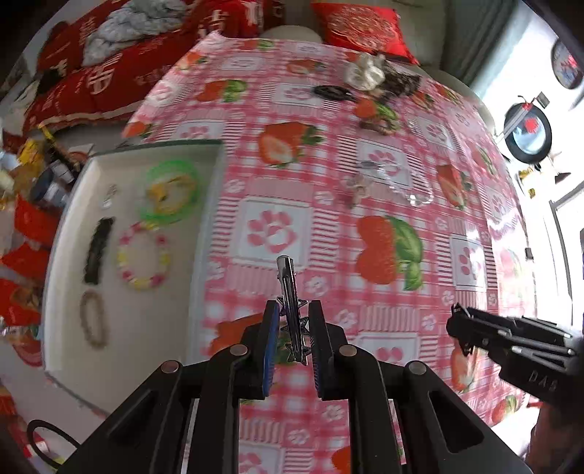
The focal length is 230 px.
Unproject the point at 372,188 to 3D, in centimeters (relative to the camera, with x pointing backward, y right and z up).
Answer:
(-24.5, 9.1, 7.1)

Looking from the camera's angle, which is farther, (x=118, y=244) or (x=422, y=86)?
(x=422, y=86)

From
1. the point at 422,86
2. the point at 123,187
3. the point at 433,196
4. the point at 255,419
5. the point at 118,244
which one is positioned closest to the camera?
the point at 255,419

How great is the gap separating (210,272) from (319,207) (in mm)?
127

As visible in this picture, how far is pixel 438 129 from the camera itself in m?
0.312

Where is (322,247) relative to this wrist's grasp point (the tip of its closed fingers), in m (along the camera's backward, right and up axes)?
(-0.085, 0.027, 0.036)

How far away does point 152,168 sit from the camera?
21.9cm

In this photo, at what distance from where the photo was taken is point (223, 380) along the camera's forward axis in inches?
2.44

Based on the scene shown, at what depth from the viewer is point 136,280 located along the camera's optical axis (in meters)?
0.180

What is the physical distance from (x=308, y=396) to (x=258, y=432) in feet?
0.196

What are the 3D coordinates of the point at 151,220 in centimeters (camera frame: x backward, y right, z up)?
(-20.0, -15.0, 3.0)

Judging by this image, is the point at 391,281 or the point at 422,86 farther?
the point at 422,86

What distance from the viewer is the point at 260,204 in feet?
0.738

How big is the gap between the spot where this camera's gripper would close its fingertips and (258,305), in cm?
7.2

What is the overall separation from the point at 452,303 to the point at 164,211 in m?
0.333

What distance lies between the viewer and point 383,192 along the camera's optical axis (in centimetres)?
24.5

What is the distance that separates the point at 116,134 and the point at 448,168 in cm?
151.8

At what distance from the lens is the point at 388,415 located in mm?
46

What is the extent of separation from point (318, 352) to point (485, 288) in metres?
0.284

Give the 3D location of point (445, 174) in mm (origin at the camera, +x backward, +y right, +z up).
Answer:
(-273, 230, 114)

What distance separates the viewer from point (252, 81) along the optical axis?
30.4 cm

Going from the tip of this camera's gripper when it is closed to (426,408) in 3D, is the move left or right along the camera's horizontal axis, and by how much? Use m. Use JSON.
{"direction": "right", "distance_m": 0.039}

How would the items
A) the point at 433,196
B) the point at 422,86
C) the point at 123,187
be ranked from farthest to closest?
the point at 422,86, the point at 433,196, the point at 123,187

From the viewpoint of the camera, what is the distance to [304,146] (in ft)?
0.840

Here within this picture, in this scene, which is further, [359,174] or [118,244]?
[359,174]

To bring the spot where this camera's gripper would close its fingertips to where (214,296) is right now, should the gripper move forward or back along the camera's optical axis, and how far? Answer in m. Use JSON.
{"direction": "forward", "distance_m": 0.061}

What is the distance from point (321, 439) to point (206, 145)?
0.321m
